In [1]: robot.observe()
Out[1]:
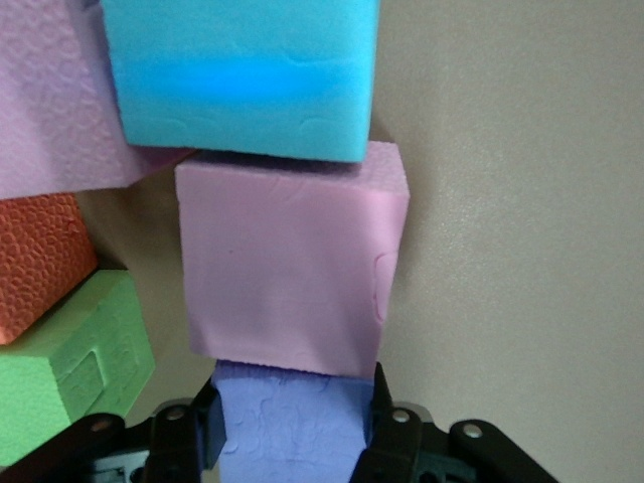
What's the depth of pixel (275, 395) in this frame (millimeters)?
129

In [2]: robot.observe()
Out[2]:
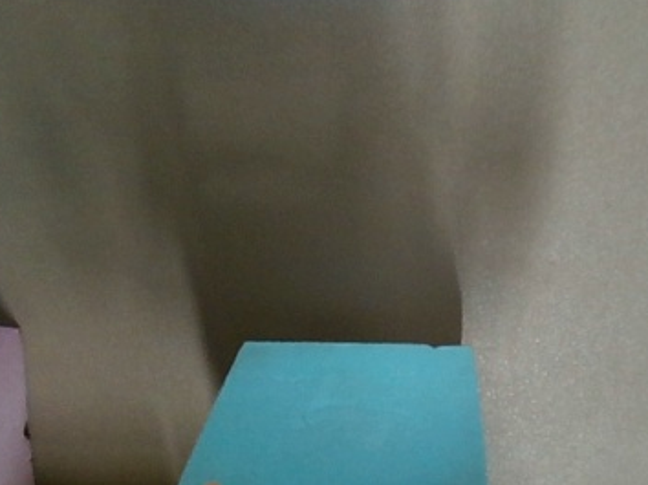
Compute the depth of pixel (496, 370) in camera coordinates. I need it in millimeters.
189

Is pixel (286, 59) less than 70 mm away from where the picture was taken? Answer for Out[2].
No

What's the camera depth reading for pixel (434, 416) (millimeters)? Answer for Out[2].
139

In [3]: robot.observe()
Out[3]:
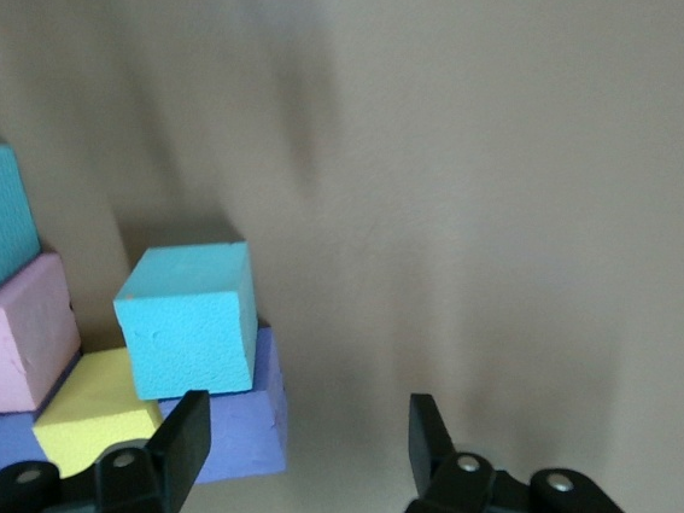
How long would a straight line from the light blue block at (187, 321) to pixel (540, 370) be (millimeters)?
249

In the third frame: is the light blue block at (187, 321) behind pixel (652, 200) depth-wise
No

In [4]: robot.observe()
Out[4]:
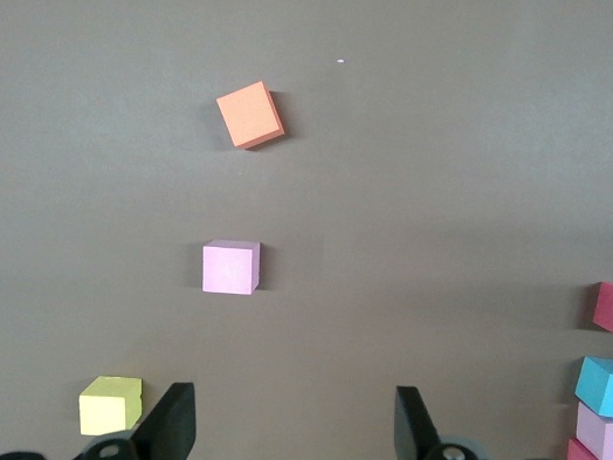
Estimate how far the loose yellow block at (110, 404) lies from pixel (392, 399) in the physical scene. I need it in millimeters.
398

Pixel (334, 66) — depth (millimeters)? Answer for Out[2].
170

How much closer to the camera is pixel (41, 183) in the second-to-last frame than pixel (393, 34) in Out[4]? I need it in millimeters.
343

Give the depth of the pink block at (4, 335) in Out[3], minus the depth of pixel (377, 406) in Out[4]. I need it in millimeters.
-440

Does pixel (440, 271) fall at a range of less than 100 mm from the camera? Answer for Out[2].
No

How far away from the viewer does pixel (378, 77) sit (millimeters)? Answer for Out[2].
169

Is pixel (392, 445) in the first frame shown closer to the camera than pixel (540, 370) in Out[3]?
Yes

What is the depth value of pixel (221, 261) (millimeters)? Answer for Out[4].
581

